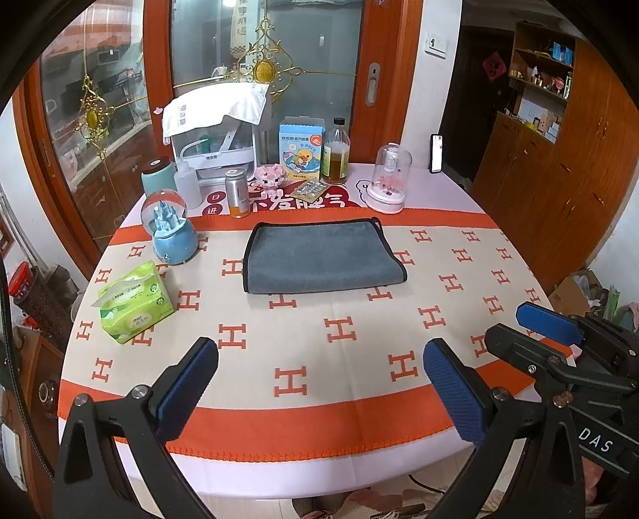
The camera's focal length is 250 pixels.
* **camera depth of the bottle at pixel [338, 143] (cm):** 61.4
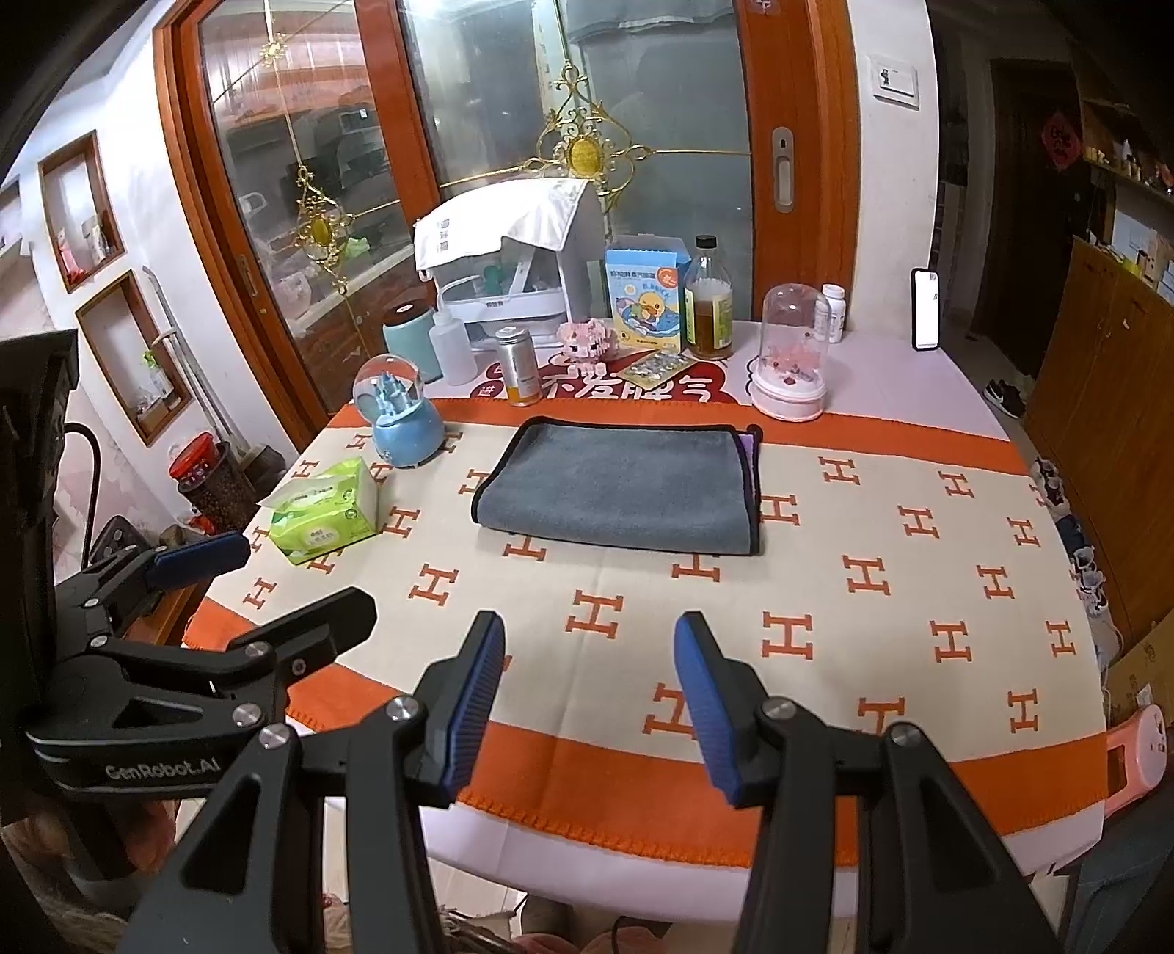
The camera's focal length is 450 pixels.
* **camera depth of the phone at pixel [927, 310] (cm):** 60.8
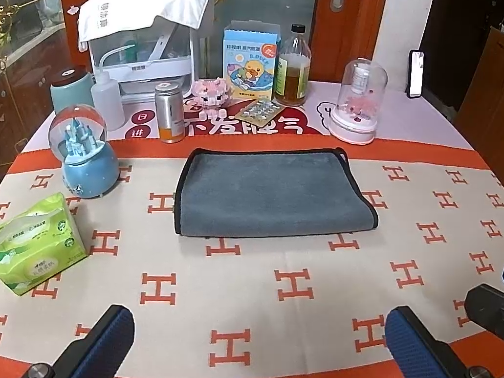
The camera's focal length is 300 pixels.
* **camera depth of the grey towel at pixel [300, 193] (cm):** 47.3
